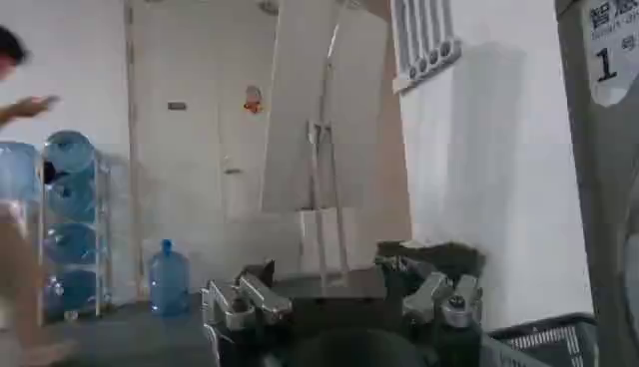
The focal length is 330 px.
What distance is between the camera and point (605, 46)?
1.153 feet

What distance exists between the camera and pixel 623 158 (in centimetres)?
34.2

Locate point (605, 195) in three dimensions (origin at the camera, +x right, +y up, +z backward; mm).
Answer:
(313, -7, -362)

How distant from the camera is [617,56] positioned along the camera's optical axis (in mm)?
340

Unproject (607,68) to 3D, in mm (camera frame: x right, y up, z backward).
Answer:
(304, 130, -351)

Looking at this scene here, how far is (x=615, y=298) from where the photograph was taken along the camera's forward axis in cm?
36.1

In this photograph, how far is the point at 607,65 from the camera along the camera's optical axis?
1.150 ft

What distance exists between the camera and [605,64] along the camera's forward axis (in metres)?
0.35

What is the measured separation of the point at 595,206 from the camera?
0.38 metres

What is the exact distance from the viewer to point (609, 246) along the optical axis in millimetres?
363

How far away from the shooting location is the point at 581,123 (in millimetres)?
384
